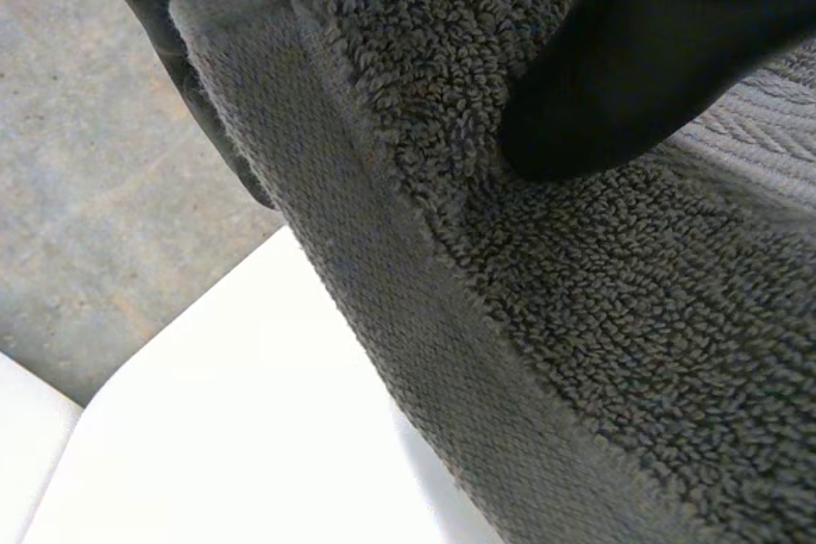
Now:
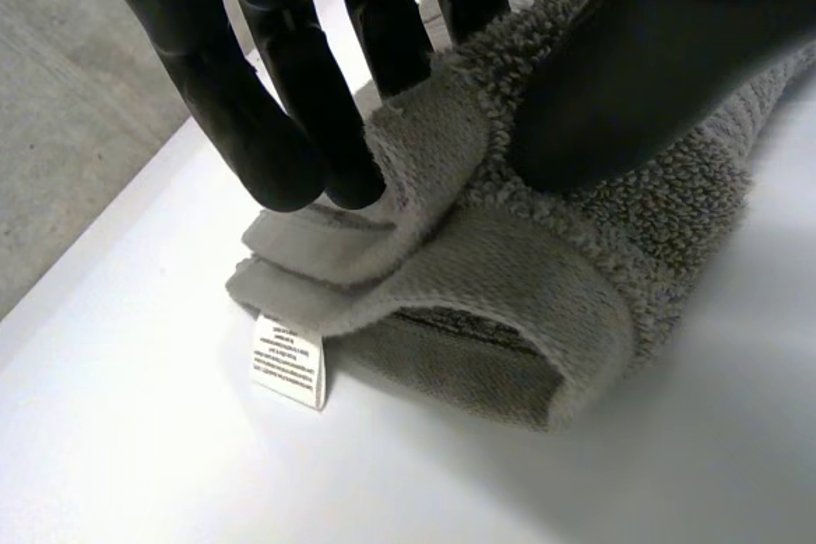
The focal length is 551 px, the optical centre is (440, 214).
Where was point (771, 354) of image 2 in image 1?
out of view
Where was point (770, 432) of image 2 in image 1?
out of view
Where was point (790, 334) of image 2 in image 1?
out of view
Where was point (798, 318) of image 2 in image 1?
out of view
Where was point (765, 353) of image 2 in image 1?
out of view
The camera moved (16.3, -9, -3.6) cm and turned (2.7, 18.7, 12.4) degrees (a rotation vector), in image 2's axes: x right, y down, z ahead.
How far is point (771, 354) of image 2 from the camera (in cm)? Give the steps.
Same point in image 1: out of view, so can't triangulate
Depth by eye ≈ 17.5 cm
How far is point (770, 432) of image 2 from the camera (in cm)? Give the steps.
Same point in image 1: out of view, so can't triangulate
Depth by eye ≈ 15.9 cm
